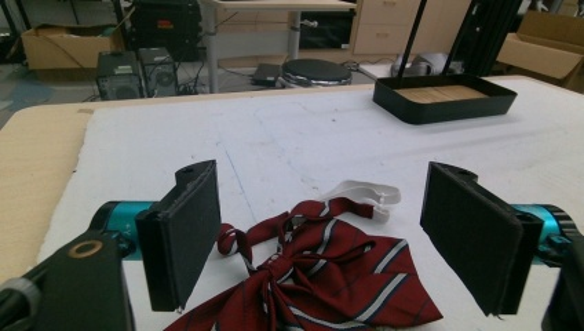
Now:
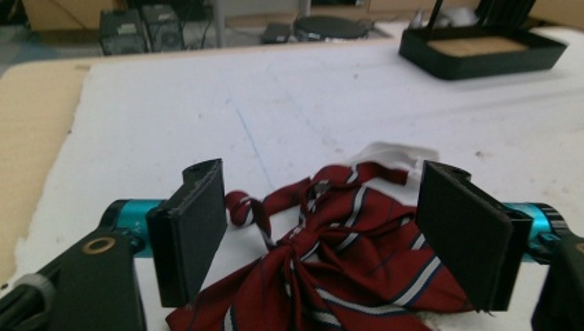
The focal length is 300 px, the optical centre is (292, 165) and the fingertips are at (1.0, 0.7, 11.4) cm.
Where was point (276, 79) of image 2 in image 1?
[261, 123]
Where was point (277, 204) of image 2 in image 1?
[259, 235]
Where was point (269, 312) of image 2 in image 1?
[248, 327]
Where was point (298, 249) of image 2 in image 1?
[275, 273]
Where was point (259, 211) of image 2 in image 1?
[243, 241]
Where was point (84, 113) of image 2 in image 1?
[87, 154]
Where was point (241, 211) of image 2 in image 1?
[227, 241]
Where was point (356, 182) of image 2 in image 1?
[327, 216]
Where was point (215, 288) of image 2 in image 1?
[202, 308]
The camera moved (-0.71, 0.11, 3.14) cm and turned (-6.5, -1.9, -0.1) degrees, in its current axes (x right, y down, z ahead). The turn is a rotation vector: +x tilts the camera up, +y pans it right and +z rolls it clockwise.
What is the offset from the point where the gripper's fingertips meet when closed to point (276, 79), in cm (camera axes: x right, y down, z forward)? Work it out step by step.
In image 1: (261, 123)
Lens distortion: small
Without the rotation = (261, 123) rotated by (6.5, 1.9, 0.1) degrees = (271, 88)
Parallax in y = 88 - 79 = 9 px, too small to triangulate
Depth ≈ 32.2 cm
Right of the camera = (x - centre x) · depth / focal length = (276 - 292) · 32.2 / 300 = -1.7 cm
Down from the camera = (y - centre y) · depth / focal length = (79 - 165) · 32.2 / 300 = -9.2 cm
From the fingertips = (right, down, depth) - fingertips = (-1.7, -9.2, 32.2) - (1.0, 0.7, 11.4) = (-2.7, -9.9, 20.8) cm
Between the fingers? no
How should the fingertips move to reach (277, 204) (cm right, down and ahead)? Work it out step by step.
In image 1: (259, 235)
Lens distortion: small
Without the rotation = (259, 235) rotated by (6.5, 1.9, 0.1) degrees = (270, 200)
Parallax in x = 270 - 277 = -7 px, too small to triangulate
Depth ≈ 18.3 cm
Right of the camera = (x - centre x) · depth / focal length = (277 - 292) · 18.3 / 300 = -0.9 cm
Down from the camera = (y - centre y) · depth / focal length = (204 - 165) · 18.3 / 300 = 2.4 cm
From the fingertips = (right, down, depth) - fingertips = (-0.9, 2.4, 18.3) - (1.0, 0.7, 11.4) = (-1.9, 1.7, 6.9) cm
Between the fingers? no
